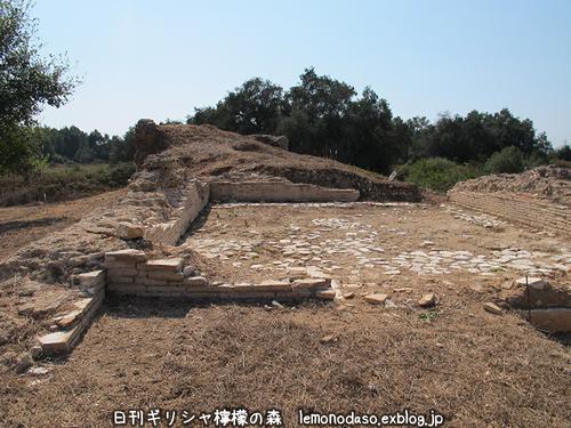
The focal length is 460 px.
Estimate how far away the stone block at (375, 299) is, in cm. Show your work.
Edge pixels: (364, 298), (388, 298)
Real size: about 22.6 cm
Size in pixels = 388 - 364 = 24 px
Distance = focal length * real size / size in pixels = 460 * 22.6 / 24 = 433.2 cm
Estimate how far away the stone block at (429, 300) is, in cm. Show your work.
Edge pixels: (418, 301), (437, 301)
Real size: about 18.6 cm
Size in pixels = 437 - 418 = 19 px
Distance = focal length * real size / size in pixels = 460 * 18.6 / 19 = 450.3 cm
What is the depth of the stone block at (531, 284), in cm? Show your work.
Edge pixels: (515, 280), (548, 285)
Real size: about 32.9 cm
Size in pixels = sqrt((548 - 515)^2 + (285 - 280)^2) = 33 px
Distance = focal length * real size / size in pixels = 460 * 32.9 / 33 = 458.6 cm
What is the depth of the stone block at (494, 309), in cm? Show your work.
Edge pixels: (483, 303), (502, 313)
Real size: about 20.1 cm
Size in pixels = sqrt((502 - 483)^2 + (313 - 303)^2) = 21 px
Distance = focal length * real size / size in pixels = 460 * 20.1 / 21 = 440.3 cm
